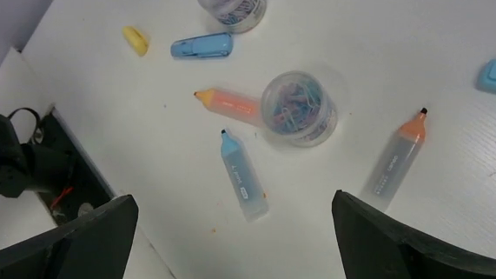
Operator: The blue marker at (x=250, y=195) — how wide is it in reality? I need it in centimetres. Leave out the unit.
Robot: 2.5
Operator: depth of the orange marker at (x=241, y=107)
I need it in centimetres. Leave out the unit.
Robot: 37.1
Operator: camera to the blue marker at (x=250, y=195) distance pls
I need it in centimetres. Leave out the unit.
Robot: 34.9
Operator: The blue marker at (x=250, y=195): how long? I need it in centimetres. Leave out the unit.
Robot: 10.1
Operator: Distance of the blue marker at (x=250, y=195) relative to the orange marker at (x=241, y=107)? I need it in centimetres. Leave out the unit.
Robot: 9.6
